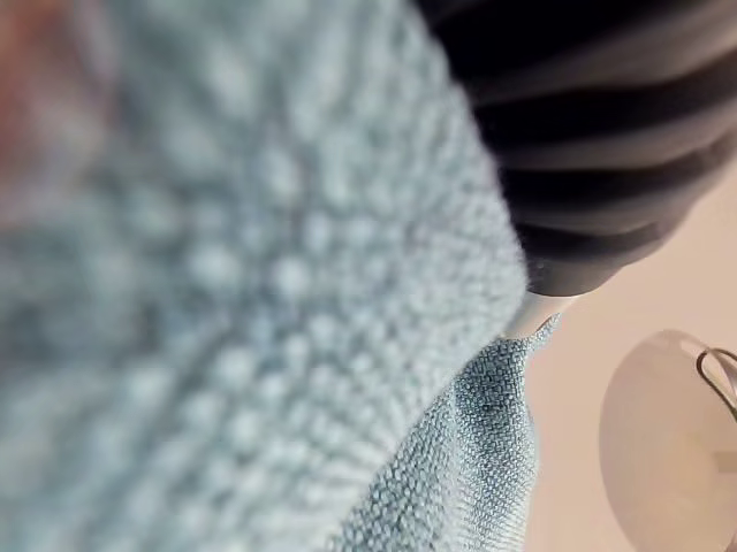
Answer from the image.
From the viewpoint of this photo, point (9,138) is 4.3 centimeters away.
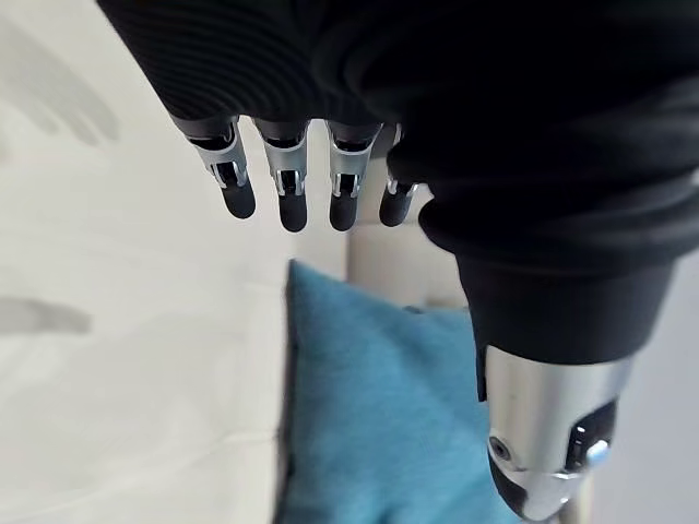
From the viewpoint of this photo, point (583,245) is 5.9 centimeters away.
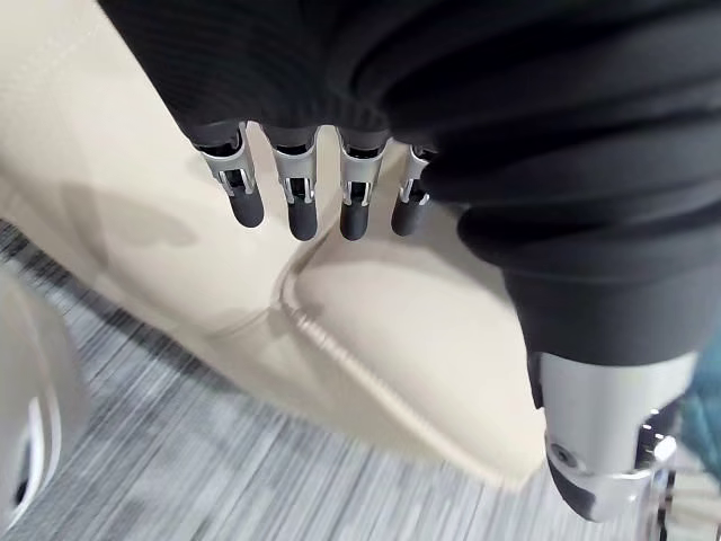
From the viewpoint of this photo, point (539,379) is 8.2 centimeters away.
